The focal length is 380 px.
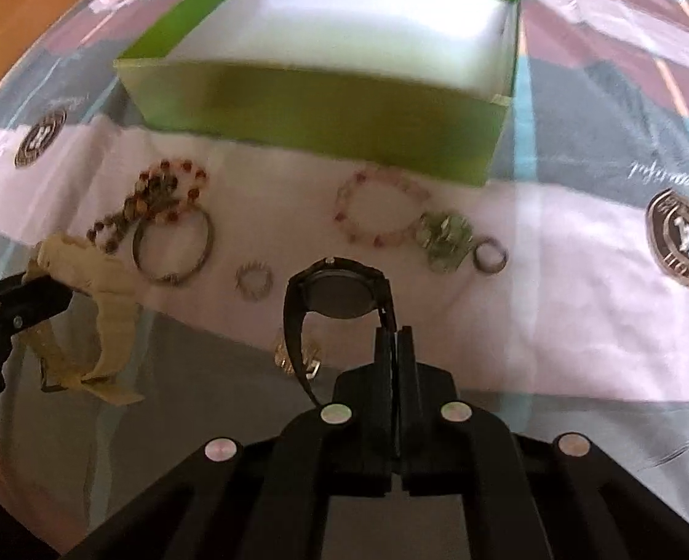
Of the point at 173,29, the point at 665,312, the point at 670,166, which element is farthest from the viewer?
the point at 173,29

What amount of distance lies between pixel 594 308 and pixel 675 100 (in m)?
0.277

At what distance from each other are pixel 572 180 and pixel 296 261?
18.6 centimetres

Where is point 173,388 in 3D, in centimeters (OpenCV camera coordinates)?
(-9.5, 6.1, 19.0)

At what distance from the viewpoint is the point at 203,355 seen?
0.642 ft

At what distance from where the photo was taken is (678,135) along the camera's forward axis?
0.195 m

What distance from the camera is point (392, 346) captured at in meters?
0.107

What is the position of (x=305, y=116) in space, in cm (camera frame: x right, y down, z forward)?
(-2.5, -9.6, 20.9)

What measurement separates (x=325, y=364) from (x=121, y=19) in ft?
1.885

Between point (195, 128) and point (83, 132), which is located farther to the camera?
point (83, 132)

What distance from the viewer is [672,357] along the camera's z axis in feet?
0.526

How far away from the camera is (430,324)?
0.190m

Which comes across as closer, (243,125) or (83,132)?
(243,125)

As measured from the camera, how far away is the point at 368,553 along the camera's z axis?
14.7cm

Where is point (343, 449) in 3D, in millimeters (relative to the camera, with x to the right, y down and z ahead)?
(-1, 36, 75)

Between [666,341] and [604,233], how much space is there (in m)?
0.082

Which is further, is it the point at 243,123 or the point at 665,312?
the point at 243,123

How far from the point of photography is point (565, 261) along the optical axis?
194 millimetres

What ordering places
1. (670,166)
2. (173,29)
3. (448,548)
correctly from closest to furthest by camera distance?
(448,548) → (670,166) → (173,29)

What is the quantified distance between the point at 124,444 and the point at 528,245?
263mm

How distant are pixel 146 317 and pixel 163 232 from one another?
58mm

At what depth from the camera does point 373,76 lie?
6.55 inches

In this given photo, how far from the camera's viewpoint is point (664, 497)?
127 millimetres
